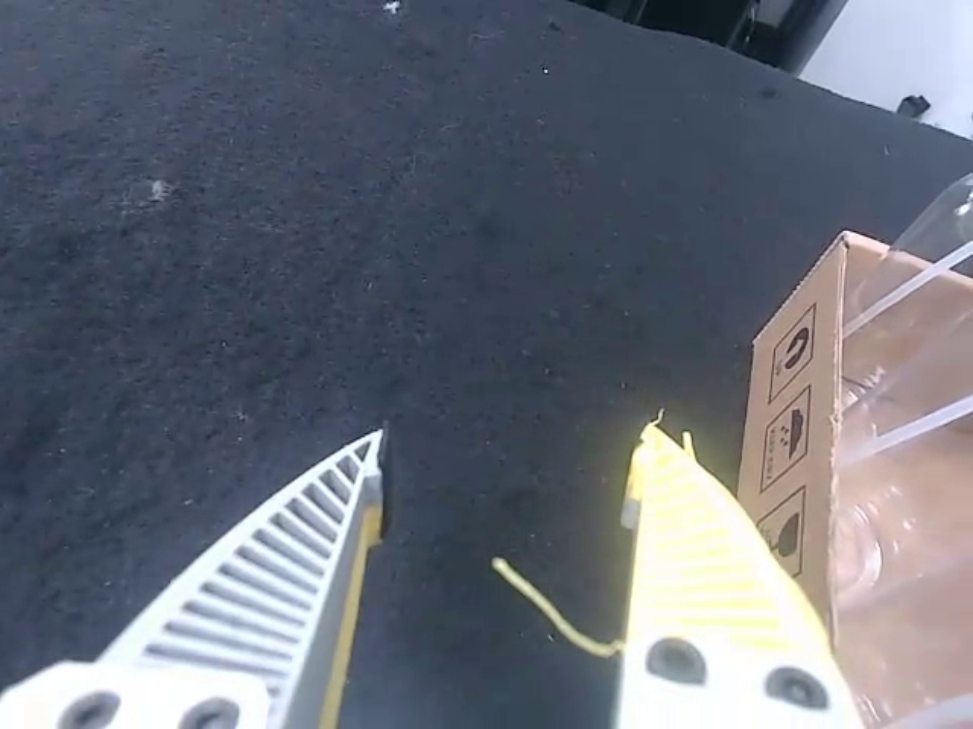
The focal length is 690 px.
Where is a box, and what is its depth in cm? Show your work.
Location: (893, 599)
Opposite edges: (855, 234), (855, 691)
Apparent size = 691 - 234 = 457 px
Physical size ~ 12.0 cm
Distance = focal length * physical size / apparent size = 690 * 12.0 / 457 = 18.1 cm
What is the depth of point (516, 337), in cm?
22.1
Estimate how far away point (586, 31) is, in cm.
32.2
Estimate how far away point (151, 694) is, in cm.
6.7
